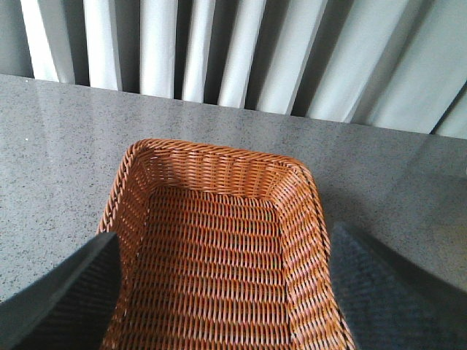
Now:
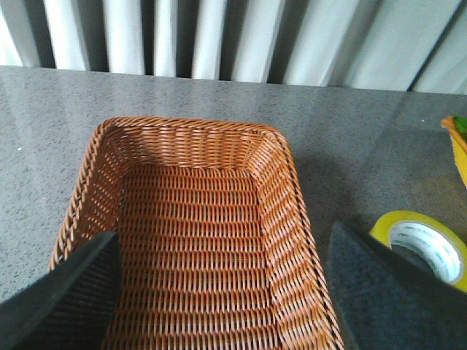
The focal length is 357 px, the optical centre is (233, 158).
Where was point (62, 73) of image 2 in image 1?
[95, 91]
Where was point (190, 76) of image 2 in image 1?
[216, 103]
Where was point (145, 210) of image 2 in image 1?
[169, 232]
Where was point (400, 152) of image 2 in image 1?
[422, 194]
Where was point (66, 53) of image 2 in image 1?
[100, 73]
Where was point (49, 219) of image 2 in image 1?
[76, 232]
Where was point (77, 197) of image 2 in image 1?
[108, 213]
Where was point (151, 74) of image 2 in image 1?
[179, 98]
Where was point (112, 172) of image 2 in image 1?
[140, 191]
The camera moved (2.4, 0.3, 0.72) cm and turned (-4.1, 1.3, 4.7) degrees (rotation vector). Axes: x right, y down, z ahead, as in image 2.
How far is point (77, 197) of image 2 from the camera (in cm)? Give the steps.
In image 1: (108, 213)
Lens distortion: small
Without the rotation = (108, 213) rotated by (4.1, -1.3, -4.7) degrees = (104, 198)
Shift in x = 104 - 77 = 27 px
Pixels from centre = 104 - 233 = -129 px
Depth = (focal length × move right - pixels from centre × move ahead) / shift = (357 × 2.4 - (-129) × 0.72) / 27 = (856.8 - (-92.88)) / 27 = 949.68 / 27 = 35.2 cm
